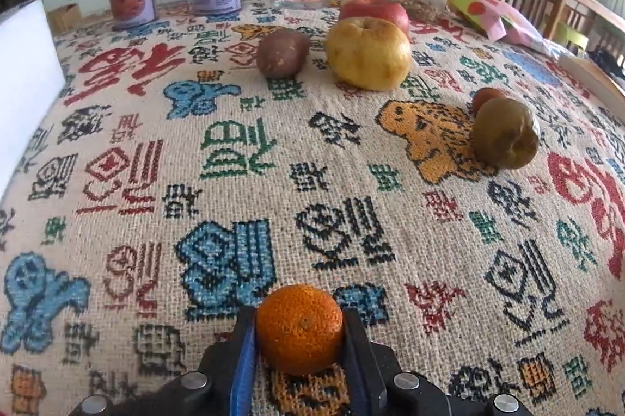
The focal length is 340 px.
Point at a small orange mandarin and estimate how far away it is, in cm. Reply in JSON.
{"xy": [300, 327], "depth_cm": 10.1}
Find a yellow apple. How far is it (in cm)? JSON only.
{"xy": [368, 54], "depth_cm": 20.5}
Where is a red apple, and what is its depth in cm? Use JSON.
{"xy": [375, 14], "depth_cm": 23.9}
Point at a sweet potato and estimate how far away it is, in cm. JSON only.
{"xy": [282, 52], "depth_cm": 21.3}
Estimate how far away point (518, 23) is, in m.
0.361
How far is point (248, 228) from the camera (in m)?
0.156
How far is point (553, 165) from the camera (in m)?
0.205
